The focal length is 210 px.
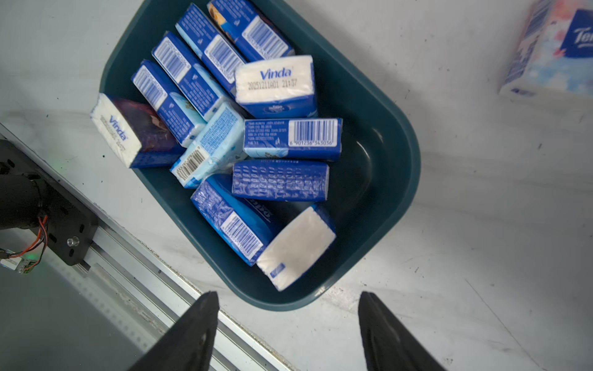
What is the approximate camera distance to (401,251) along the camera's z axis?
0.627 ft

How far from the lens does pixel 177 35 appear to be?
18.9 centimetres

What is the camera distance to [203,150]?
171 millimetres

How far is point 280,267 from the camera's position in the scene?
0.446 feet

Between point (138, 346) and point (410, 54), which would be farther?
point (138, 346)

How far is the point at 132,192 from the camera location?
25.2 cm

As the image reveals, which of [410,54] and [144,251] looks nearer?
[410,54]

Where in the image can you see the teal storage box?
(396,179)

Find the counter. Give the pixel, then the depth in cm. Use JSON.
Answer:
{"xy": [449, 256], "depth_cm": 18.3}

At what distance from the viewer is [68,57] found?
0.875 feet

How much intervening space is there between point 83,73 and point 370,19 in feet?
1.127

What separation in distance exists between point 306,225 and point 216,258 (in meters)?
0.078

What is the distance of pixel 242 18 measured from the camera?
16.0 cm

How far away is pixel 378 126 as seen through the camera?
6.09 inches

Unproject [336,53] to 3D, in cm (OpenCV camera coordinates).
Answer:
(3.1, -8.1, 13.6)

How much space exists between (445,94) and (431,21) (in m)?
0.059

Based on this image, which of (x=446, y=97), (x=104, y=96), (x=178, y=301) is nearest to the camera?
(x=104, y=96)

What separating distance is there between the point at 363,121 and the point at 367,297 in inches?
4.98

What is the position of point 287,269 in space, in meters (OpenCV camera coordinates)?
(-0.001, 0.050, 0.135)
